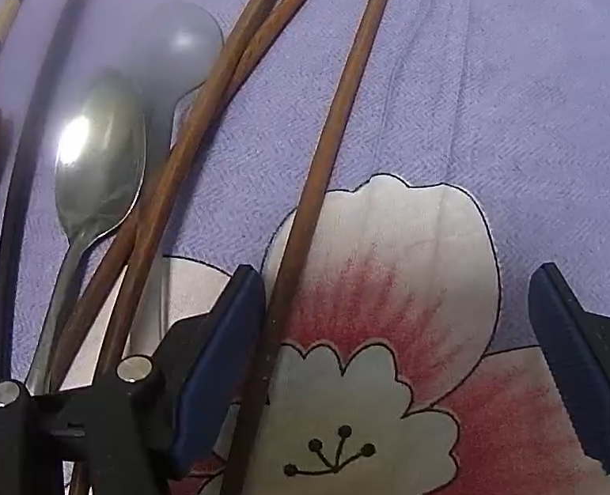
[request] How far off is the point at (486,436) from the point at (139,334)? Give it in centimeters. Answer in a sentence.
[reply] My estimate is 9.3cm.
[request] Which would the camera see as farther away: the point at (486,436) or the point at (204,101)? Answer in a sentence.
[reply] That's the point at (204,101).
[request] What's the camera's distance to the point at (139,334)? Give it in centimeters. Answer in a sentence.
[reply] It's 12.7cm away.
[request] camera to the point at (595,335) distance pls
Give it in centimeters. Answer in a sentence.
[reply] The point at (595,335) sits about 8.1cm away.
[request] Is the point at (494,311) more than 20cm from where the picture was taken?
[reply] nope
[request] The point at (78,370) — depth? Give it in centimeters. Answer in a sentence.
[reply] It's roughly 12.3cm from the lens.
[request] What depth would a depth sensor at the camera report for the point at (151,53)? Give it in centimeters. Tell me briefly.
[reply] About 17.4cm from the camera.
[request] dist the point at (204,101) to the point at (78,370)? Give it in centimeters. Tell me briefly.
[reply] 9.2cm or so.
